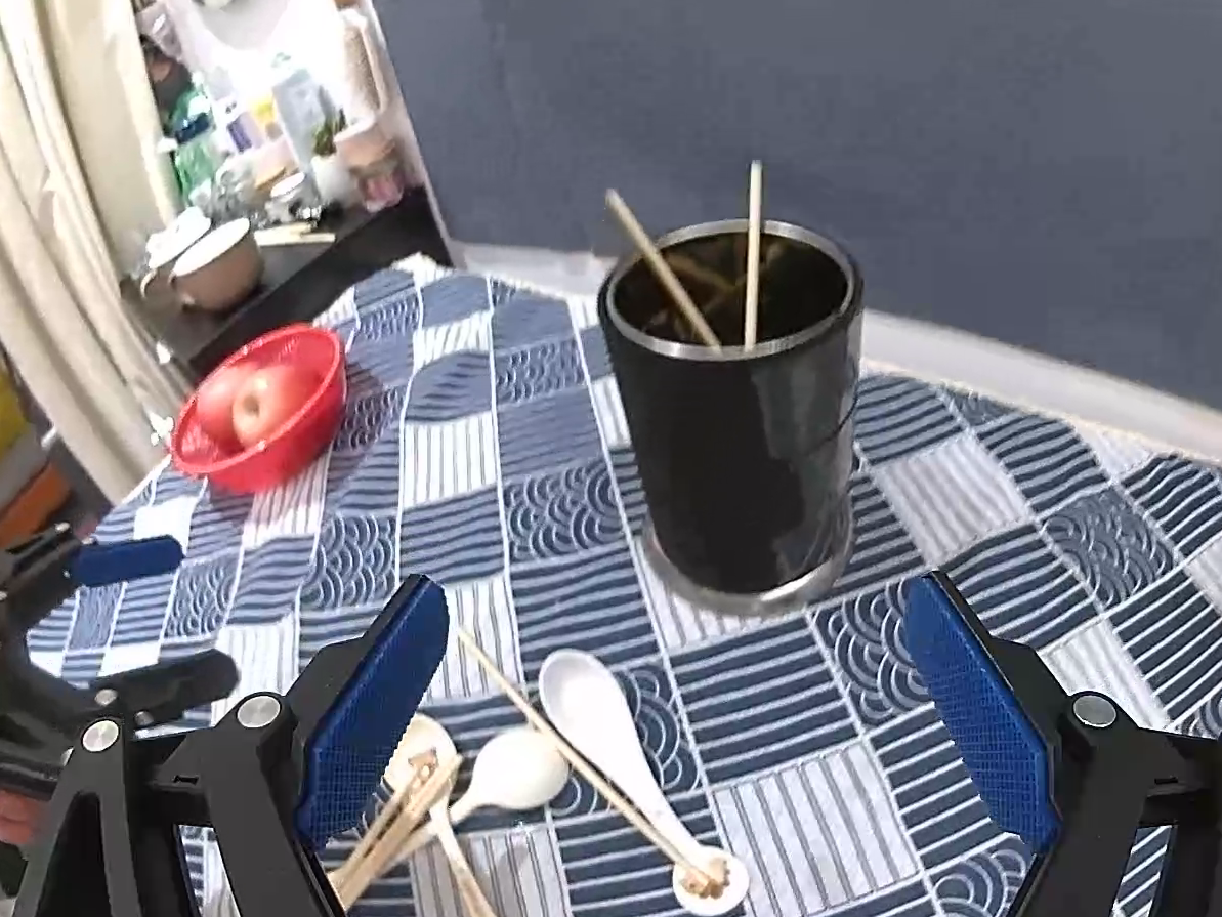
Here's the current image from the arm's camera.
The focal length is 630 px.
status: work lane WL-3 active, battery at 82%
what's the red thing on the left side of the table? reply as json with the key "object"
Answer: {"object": "basket"}
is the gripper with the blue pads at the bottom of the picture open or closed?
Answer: open
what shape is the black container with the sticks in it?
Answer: a cylinder
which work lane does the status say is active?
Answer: WL-3
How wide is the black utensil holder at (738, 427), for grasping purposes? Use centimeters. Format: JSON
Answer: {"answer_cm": 9.2}
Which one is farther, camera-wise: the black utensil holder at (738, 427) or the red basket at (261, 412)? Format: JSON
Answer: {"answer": "red basket"}
